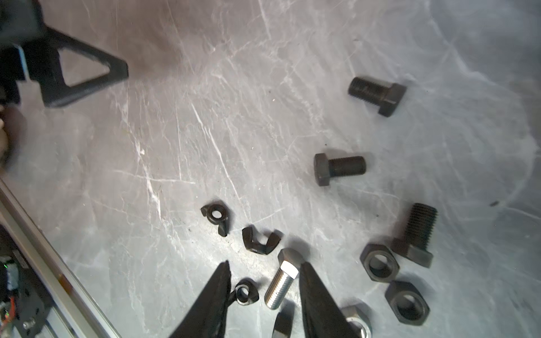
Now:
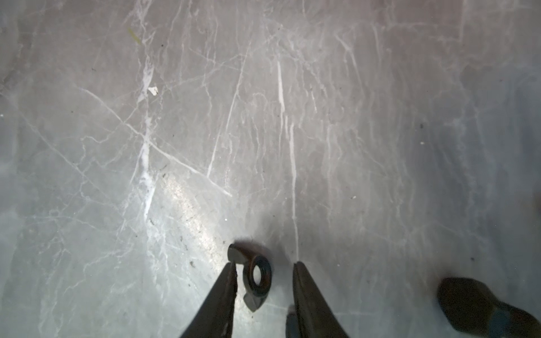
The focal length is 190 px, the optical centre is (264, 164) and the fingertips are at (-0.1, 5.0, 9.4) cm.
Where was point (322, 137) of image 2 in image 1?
[225, 127]
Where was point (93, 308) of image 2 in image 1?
[152, 281]
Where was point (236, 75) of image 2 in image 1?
[175, 121]
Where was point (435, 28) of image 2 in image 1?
[256, 40]
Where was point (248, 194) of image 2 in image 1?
[202, 177]
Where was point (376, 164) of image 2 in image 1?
[255, 125]
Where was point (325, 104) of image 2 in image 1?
[220, 110]
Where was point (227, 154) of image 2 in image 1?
[185, 162]
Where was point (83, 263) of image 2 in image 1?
[140, 258]
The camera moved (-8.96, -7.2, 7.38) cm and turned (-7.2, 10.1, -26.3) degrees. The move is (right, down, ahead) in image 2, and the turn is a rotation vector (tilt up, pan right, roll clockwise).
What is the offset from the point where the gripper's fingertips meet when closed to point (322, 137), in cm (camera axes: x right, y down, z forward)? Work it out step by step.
In image 1: (225, 127)
Lens distortion: small
With the camera's turn undone = (225, 127) rotated by (7.2, -10.1, 26.3) degrees = (216, 77)
Disparity in x = 216 - 322 = -106 px
Pixels from centre = 216 - 264 = -48 px
Depth = (focal length * move right - pixels from centre * move ahead) / disparity = (190 * (-8.96) - (-48) * 7.38) / (-106) = (-1702.4 - (-354.24)) / (-106) = -1348.16 / (-106) = 12.7 cm
Right of the camera ≈ 3.8 cm
Down from the camera ≈ -1.6 cm
From the fingertips = (right, down, depth) - fingertips = (3.8, -1.6, 12.7) - (-0.1, 5.0, 9.4) = (3.9, -6.6, 3.3) cm
Between the fingers? no
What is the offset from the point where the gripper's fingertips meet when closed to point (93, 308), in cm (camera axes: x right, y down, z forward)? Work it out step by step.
In image 1: (152, 281)
Lens distortion: small
With the camera's turn undone = (152, 281) rotated by (7.2, -10.1, 26.3) degrees = (68, 192)
Disparity in y = 192 - 308 = -116 px
Pixels from centre = 192 - 164 = 28 px
Depth = (focal length * move down - pixels from centre * move ahead) / disparity = (190 * (-7.2) - 28 * 7.38) / (-116) = (-1368 - 206.64) / (-116) = -1574.64 / (-116) = 13.6 cm
Right of the camera ≈ -12.3 cm
Down from the camera ≈ 9.8 cm
From the fingertips = (right, down, depth) - fingertips = (-12.3, 9.8, 13.6) - (-0.1, 5.0, 9.4) = (-12.2, 4.8, 4.2) cm
Between the fingers? no
